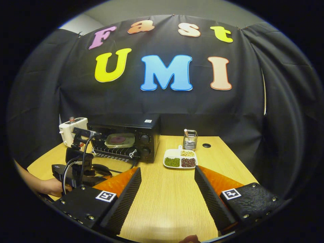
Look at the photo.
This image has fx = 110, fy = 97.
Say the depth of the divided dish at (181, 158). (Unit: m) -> Approx. 0.491 m
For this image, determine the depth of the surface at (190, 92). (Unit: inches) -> Approx. 27.8 in
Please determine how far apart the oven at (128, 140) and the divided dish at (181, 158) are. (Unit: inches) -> Approx. 10.6 in
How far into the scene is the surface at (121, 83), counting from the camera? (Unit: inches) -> Approx. 28.8 in
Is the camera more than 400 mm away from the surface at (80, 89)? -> Yes
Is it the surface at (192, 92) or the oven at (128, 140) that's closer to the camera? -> The oven at (128, 140)
